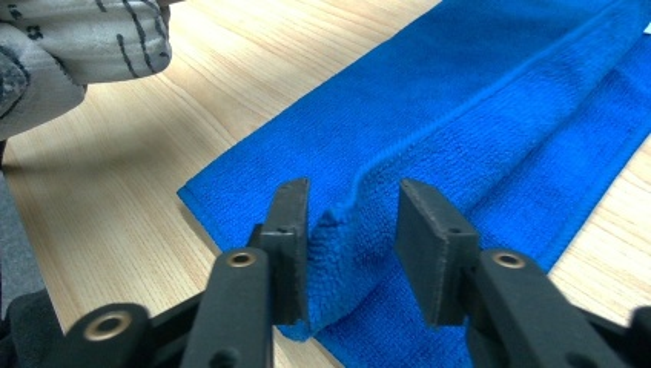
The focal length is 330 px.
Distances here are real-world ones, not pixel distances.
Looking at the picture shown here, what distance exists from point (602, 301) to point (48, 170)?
0.954 ft

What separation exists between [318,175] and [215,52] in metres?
0.156

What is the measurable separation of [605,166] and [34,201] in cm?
30.2

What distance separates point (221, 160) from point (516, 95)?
147 mm

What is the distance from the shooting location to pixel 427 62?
0.210 meters

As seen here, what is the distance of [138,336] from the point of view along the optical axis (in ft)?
0.168

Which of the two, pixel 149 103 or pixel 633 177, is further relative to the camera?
pixel 149 103

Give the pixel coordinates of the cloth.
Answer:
(476, 98)

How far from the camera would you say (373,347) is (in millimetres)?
124

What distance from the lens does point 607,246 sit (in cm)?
13.6

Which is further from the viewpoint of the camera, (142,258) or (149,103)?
(149,103)

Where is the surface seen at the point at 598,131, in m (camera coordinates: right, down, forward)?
(0.139, -0.027, 0.169)

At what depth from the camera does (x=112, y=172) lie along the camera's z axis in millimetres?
196

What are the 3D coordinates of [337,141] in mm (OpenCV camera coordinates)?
(6, -22, 179)

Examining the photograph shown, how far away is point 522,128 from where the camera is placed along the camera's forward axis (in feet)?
0.489

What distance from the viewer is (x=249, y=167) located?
17.1cm

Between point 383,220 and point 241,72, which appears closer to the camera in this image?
point 383,220

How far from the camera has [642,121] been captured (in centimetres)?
16.8
